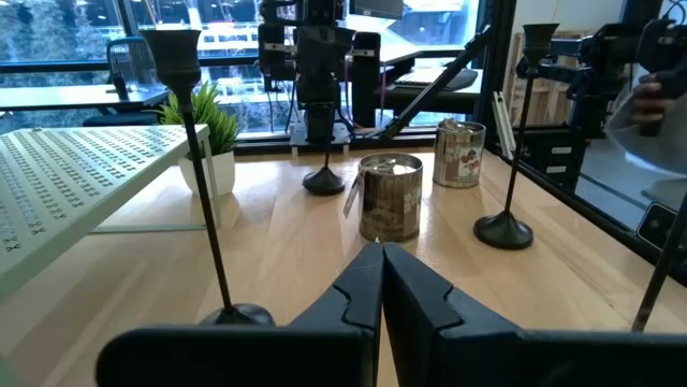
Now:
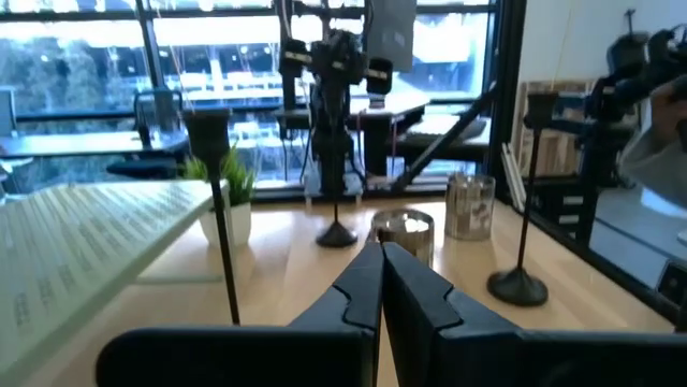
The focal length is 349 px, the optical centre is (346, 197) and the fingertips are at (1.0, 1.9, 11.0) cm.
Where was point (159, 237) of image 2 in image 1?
[130, 176]
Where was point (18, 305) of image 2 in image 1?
out of view
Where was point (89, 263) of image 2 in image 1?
[55, 207]
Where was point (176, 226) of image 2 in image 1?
[149, 167]
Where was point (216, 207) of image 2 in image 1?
[192, 151]
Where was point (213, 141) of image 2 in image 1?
[179, 62]
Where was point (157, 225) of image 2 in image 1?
[128, 167]
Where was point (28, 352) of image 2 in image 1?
out of view
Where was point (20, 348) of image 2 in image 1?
out of view
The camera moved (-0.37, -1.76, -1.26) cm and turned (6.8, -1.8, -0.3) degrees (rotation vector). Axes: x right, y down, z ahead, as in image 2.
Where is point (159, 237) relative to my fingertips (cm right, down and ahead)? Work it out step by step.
In image 1: (130, 176)
Lens distortion: small
With the camera's turn undone = (130, 176) rotated by (-6.8, 1.8, 0.3) degrees = (145, 216)
Shift in y = 216 - 237 = -21 px
Pixels from centre = 216 - 197 = 19 px
Depth = (focal length · move down - pixels from centre · move ahead) / shift = (349 · (-1.76) - 19 · (-1.26)) / (-21) = (-614.24 - (-23.94)) / (-21) = -590.3 / (-21) = 28.1 cm
Right of the camera = (x - centre x) · depth / focal length = (159 - 346) · 28.1 / 349 = -15.1 cm
Down from the camera = (y - centre y) · depth / focal length = (237 - 197) · 28.1 / 349 = 3.2 cm
Offset = (right, down, depth) - fingertips = (-15.1, 3.2, 28.1) - (1.0, 1.9, 11.0) = (-16.1, 1.3, 17.1) cm
Between the fingers? no
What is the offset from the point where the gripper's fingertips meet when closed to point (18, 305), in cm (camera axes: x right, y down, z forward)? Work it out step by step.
In image 1: out of view, so can't triangulate
Depth by eye ≈ 19.3 cm
Right of the camera ≈ -18.4 cm
Down from the camera ≈ 6.1 cm
Offset = (right, down, depth) - fingertips = (-18.4, 6.1, 19.3) - (1.0, 1.9, 11.0) = (-19.4, 4.2, 8.3) cm
Between the fingers? no
